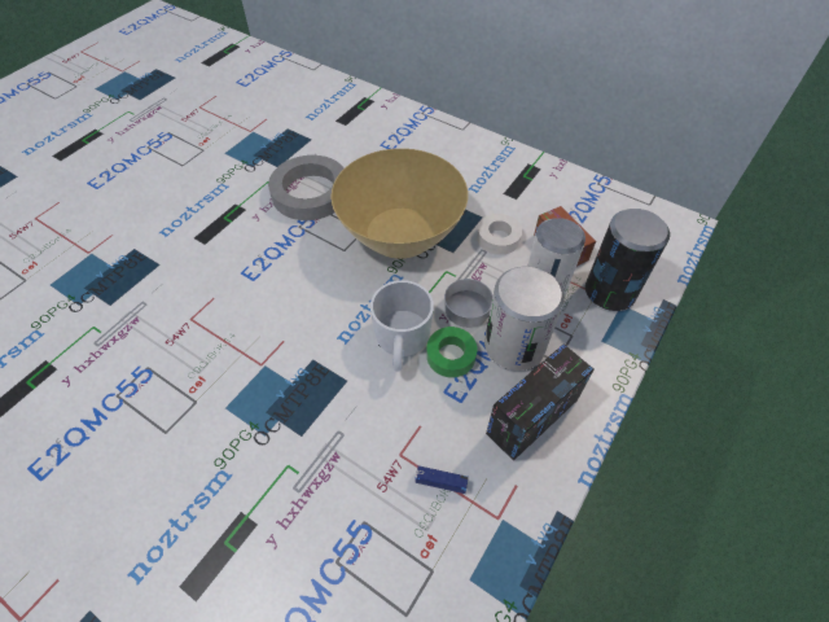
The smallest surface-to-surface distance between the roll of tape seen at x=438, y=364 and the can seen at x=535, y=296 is 12 millimetres.
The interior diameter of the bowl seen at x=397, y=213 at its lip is 175 millimetres.
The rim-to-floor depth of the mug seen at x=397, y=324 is 54 millimetres.
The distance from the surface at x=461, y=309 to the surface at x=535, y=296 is 140 millimetres.
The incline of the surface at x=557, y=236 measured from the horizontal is 0 deg.
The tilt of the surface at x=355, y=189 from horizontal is 62 deg.
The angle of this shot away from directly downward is 35 deg.
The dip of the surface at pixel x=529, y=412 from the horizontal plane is 0 deg.
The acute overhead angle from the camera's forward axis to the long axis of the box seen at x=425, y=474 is 77 deg.
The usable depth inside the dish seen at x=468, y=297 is 21 millimetres.
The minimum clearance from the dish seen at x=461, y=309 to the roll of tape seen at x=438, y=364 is 13 millimetres.
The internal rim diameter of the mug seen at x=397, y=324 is 67 millimetres.
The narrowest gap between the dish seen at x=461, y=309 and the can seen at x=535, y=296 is 10 millimetres.
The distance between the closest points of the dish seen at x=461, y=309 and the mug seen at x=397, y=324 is 25 millimetres.
